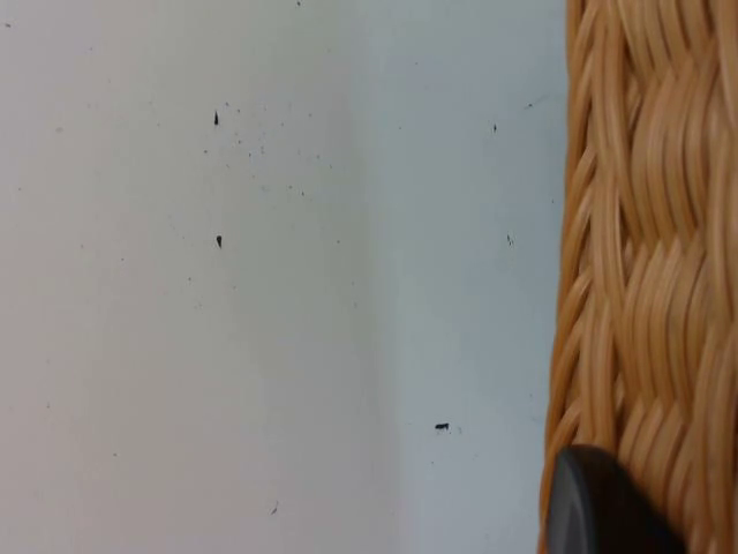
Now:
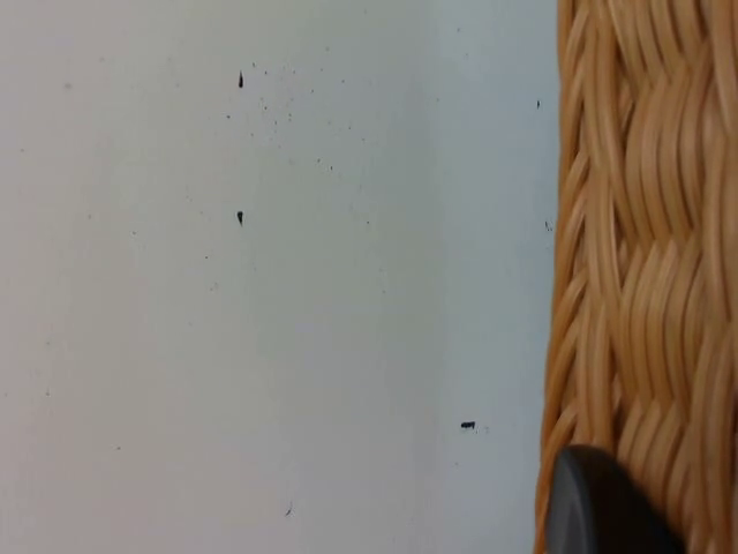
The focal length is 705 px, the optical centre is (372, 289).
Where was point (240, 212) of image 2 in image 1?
[219, 237]
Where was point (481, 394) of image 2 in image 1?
[453, 397]
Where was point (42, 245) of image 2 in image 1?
[37, 272]
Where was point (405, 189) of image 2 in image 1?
[372, 210]
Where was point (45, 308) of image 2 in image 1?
[42, 329]
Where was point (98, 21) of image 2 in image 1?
[84, 71]
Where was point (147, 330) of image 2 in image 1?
[135, 346]
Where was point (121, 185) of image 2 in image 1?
[108, 216]
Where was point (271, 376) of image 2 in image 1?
[252, 386]
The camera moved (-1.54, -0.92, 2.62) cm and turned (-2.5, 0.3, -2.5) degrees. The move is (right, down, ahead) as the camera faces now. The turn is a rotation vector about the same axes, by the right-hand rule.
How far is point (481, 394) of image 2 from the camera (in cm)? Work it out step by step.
Same point in image 1: (453, 397)
Lens distortion: small
With the camera's turn undone = (453, 397) rotated by (2.5, -0.3, 2.5) degrees = (445, 369)
Disparity in x = 445 - 481 = -36 px
Pixels from centre = 445 - 372 = 73 px
Depth = (focal length * move right - pixels from centre * move ahead) / disparity = (705 * (-1.54) - 73 * 2.62) / (-36) = (-1085.7 - 191.26) / (-36) = -1276.96 / (-36) = 35.5 cm
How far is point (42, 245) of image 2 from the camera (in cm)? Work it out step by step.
Same point in image 1: (37, 272)
Lens distortion: small
With the camera's turn undone = (37, 272) rotated by (2.5, -0.3, 2.5) degrees = (33, 226)
Disparity in y = 226 - 245 = -19 px
Pixels from centre = 226 - 289 = -63 px
Depth = (focal length * move down - pixels from centre * move ahead) / disparity = (705 * (-0.92) - (-63) * 2.62) / (-19) = (-648.6 - (-165.06)) / (-19) = -483.54 / (-19) = 25.4 cm
